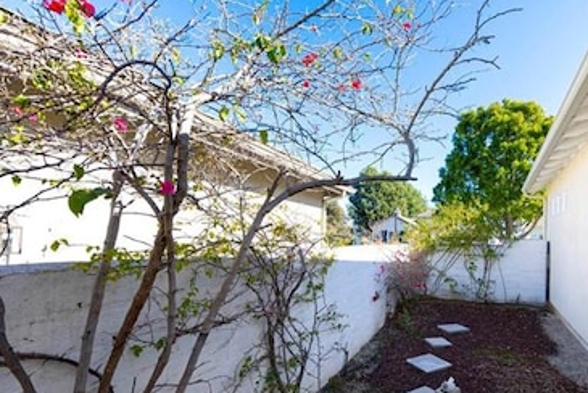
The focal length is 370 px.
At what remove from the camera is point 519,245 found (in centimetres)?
981

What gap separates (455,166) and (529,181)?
717 centimetres

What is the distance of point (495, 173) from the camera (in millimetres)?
15011

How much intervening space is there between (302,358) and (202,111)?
2.62 meters

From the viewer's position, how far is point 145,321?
239cm

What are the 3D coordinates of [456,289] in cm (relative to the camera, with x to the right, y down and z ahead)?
(495, 278, 1019)

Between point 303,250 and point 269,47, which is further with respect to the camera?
point 303,250

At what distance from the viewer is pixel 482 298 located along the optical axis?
31.9 ft

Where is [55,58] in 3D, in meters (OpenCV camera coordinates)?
(-1.07, -0.63, 2.02)

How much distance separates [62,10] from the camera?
196cm

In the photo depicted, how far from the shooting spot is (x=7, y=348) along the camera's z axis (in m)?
1.57

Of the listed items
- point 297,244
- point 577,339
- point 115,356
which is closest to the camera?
point 115,356

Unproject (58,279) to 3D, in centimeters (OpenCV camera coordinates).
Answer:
(-108, 41, 195)

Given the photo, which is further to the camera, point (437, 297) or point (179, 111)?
point (437, 297)

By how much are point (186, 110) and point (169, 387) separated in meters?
1.75

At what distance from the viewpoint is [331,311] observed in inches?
185

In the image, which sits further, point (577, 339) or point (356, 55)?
point (577, 339)

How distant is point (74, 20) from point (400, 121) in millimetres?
1987

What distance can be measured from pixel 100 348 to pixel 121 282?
1.18 ft

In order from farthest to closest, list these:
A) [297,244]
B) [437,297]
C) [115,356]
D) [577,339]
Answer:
[437,297] → [577,339] → [297,244] → [115,356]

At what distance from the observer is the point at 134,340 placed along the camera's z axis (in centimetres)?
231

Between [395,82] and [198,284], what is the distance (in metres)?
2.12

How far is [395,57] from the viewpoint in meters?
2.84
